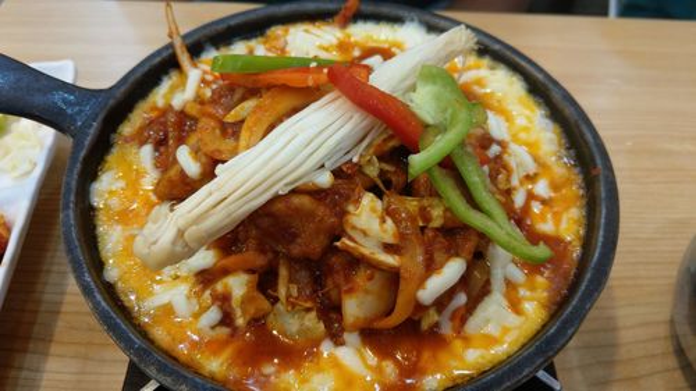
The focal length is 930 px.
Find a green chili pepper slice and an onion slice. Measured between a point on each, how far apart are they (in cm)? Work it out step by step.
Green chili pepper slice: at (478, 216), depth ≈ 39.9 cm
Onion slice: at (407, 262), depth ≈ 39.4 cm
Offset across the image ≈ 3.6 cm
Depth offset = 39.9 - 39.4 = 0.5 cm
Total distance = sqrt(offset across the image^2 + depth offset^2) = sqrt(3.6^2 + 0.5^2) = 3.6 cm
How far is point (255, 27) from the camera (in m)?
0.530
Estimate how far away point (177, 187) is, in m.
0.431
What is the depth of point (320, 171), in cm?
40.2
